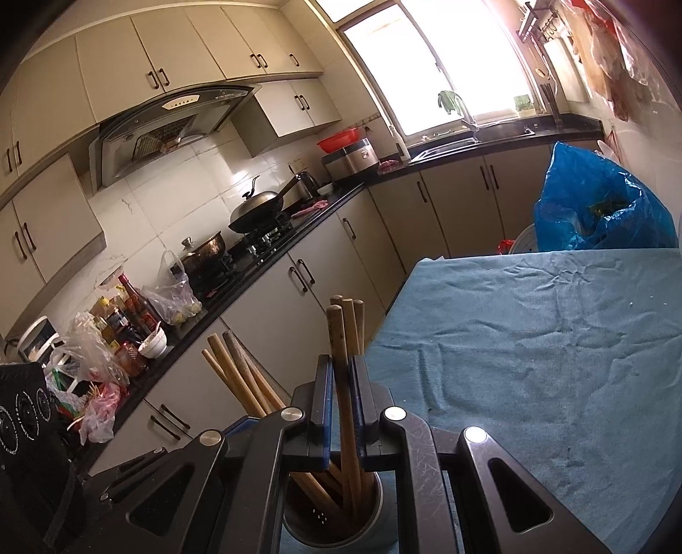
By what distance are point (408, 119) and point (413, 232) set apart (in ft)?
3.124

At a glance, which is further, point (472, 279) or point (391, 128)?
point (391, 128)

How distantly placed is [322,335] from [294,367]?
20.6 centimetres

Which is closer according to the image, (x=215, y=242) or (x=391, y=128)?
(x=215, y=242)

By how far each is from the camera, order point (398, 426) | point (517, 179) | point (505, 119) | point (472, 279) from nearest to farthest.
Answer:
point (398, 426), point (472, 279), point (517, 179), point (505, 119)

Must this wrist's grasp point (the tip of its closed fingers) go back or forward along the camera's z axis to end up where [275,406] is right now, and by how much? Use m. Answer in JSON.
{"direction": "forward", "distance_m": 0.047}

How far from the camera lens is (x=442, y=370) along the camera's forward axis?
30.7 cm

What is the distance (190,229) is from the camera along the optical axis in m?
1.230

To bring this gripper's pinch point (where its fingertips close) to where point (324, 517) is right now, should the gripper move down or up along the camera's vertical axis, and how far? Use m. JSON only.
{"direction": "down", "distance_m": 0.149}

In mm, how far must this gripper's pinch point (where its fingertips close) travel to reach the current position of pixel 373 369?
252

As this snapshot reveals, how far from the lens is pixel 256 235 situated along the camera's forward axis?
1.222m

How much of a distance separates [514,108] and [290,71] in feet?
4.934

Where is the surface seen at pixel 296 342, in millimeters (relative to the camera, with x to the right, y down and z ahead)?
(-165, 201, 1077)

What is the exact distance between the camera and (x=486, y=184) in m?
1.093

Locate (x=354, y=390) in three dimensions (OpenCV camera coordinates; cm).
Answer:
(0.7, 3.8, 9.8)

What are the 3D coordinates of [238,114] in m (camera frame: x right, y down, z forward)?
(-0.626, -1.154, 1.306)

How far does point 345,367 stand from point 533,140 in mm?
1371

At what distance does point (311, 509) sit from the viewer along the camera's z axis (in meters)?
0.162

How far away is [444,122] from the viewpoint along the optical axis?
147.5 cm

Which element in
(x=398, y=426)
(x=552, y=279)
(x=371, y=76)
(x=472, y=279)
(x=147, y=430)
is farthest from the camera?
(x=371, y=76)

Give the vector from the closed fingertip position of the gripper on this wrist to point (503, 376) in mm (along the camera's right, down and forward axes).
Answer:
(195, 60, 122)

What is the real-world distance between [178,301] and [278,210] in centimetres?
67.2

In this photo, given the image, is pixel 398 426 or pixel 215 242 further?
pixel 215 242

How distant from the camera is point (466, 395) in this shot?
0.260m

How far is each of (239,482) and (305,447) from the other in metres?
0.025

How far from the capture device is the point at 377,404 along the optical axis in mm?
87

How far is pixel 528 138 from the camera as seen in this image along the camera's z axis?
810mm
